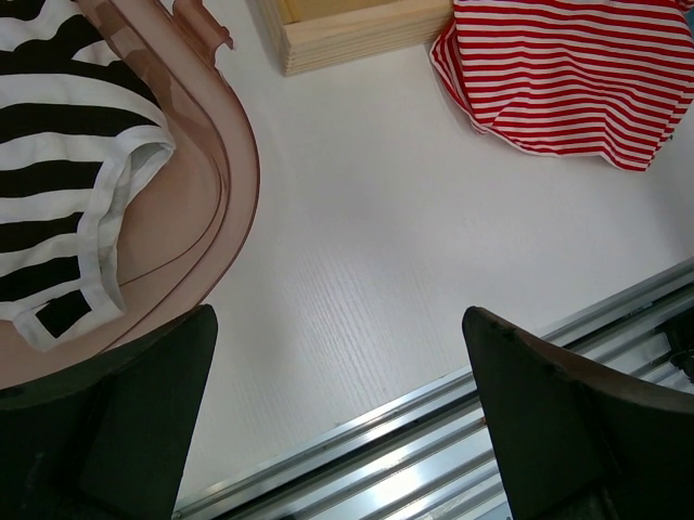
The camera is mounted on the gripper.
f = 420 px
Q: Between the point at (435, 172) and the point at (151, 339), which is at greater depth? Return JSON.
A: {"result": "point at (435, 172)"}
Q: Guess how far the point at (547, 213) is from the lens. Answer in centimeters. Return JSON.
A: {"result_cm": 41.8}
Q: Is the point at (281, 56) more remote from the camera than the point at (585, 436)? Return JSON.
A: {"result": true}
